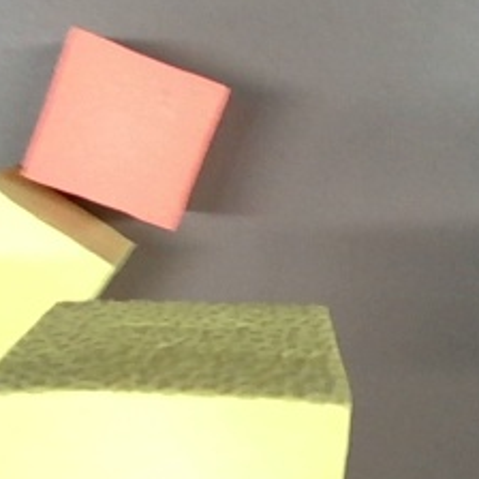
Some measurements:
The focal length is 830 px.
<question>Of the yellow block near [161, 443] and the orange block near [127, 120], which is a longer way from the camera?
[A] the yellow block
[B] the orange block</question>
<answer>B</answer>
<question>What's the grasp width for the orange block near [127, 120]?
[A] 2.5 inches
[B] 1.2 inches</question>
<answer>A</answer>
